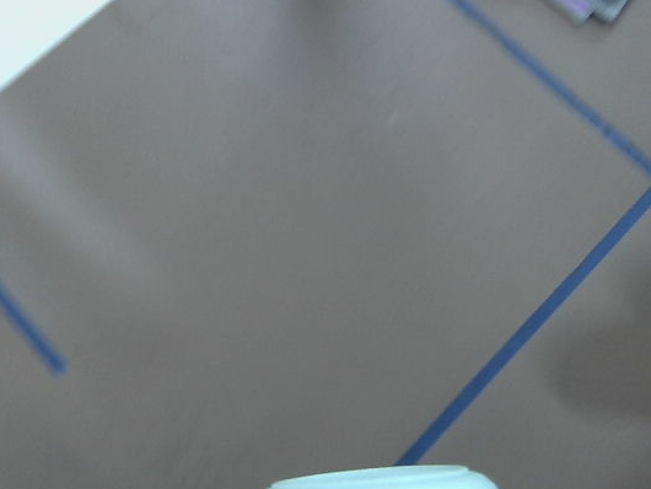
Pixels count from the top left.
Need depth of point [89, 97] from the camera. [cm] Depth: 43.7 centimetres.
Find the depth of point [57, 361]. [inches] That's 15.3 inches.
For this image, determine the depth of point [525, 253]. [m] Depth: 0.407 metres.
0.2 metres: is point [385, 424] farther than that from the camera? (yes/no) yes
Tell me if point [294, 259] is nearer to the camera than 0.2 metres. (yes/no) no
